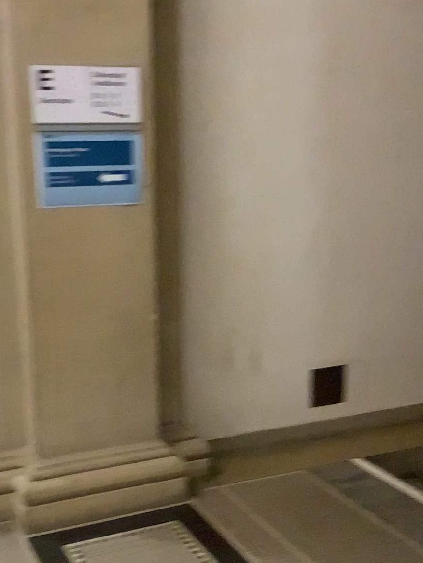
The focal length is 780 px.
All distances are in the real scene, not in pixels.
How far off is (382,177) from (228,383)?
1305 mm

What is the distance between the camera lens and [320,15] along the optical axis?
12.3ft

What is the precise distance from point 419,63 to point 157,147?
1518mm

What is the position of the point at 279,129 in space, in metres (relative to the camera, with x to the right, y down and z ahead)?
(0.32, -0.71, 3.74)

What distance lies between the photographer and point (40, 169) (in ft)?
9.74

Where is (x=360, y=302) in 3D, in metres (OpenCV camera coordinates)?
(0.77, 0.11, 4.12)

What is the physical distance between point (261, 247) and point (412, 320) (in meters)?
1.04

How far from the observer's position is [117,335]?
3226 mm

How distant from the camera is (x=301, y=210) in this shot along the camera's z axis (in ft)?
12.7

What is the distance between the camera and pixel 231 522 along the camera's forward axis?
10.4ft

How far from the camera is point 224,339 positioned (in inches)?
149

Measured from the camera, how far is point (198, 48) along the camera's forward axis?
3.49m

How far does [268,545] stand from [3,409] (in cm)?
122

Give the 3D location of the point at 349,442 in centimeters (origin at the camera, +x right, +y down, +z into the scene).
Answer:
(73, 85, 414)

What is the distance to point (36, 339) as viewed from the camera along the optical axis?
3070 mm

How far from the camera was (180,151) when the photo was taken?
11.5 ft

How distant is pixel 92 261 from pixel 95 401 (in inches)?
23.3
